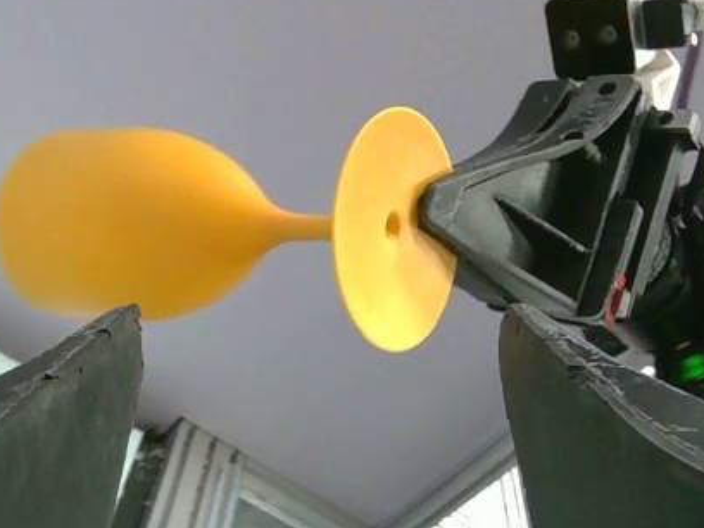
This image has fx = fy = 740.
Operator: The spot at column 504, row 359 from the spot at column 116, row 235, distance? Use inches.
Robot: 6.8 inches
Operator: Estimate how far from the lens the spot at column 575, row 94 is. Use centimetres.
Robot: It's roughly 31.0 centimetres from the lens.
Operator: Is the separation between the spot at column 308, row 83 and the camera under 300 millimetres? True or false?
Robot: false
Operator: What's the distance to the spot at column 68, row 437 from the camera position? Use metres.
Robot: Looks like 0.105 metres.
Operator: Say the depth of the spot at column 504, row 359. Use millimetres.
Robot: It's 144 millimetres away.
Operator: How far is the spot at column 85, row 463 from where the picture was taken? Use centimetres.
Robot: Roughly 11.2 centimetres from the viewpoint.
